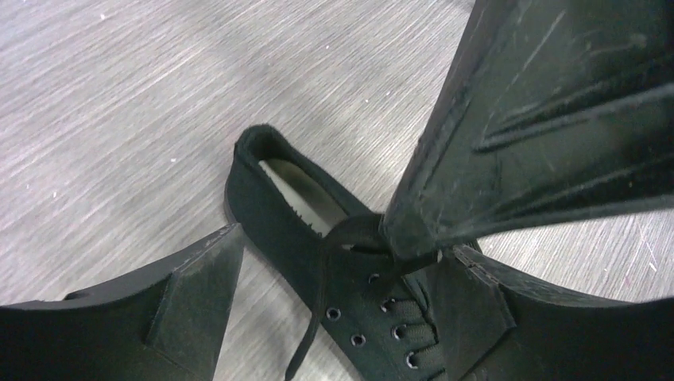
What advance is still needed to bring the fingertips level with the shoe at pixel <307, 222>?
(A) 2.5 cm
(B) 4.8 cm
A

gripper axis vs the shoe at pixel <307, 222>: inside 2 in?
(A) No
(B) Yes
B

